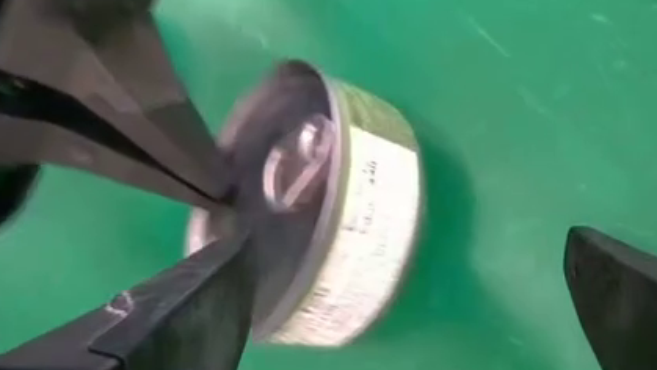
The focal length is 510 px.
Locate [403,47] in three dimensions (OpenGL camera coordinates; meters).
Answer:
(0.029, 0.053, -0.193)

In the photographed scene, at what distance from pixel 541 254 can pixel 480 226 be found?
2.1cm

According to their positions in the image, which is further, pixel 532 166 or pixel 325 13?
pixel 325 13

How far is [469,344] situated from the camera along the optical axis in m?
0.156

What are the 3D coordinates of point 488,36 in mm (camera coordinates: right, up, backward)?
(57, 53, -176)

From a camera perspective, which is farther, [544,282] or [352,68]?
[352,68]

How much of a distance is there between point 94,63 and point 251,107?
5.0 centimetres

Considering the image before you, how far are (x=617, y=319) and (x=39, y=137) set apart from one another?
174 millimetres

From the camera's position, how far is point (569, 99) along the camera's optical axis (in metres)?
0.156

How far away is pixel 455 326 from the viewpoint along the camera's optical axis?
159 millimetres

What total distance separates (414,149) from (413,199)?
0.056 ft

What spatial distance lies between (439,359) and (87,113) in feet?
0.468

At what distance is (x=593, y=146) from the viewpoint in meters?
0.149

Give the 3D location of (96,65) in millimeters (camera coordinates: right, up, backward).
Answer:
(-72, 38, -164)

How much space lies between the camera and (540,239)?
0.497 ft

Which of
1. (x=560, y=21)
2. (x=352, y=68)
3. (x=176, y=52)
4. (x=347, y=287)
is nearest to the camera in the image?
(x=347, y=287)

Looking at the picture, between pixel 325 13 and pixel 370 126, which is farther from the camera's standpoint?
pixel 325 13

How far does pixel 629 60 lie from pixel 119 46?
165 millimetres

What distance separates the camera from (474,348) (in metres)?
0.155

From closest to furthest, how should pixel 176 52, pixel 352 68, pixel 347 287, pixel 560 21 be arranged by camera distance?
pixel 347 287
pixel 560 21
pixel 352 68
pixel 176 52

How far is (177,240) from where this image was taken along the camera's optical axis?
23.1 centimetres

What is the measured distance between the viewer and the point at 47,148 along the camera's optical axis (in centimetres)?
17.7

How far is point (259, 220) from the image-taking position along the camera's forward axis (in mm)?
172
